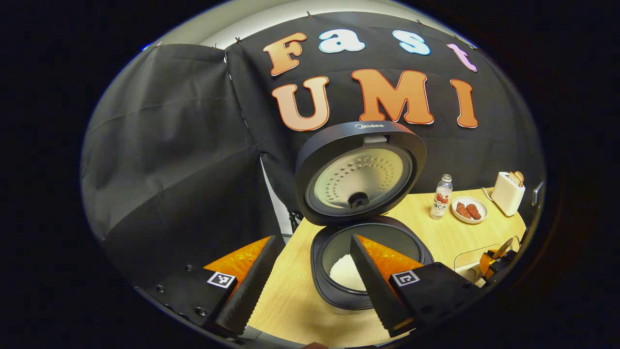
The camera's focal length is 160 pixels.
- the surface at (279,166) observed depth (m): 1.050
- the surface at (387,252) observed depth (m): 0.101
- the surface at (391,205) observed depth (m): 0.305
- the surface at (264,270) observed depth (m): 0.099
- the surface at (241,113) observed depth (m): 0.876
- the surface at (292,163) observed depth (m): 1.004
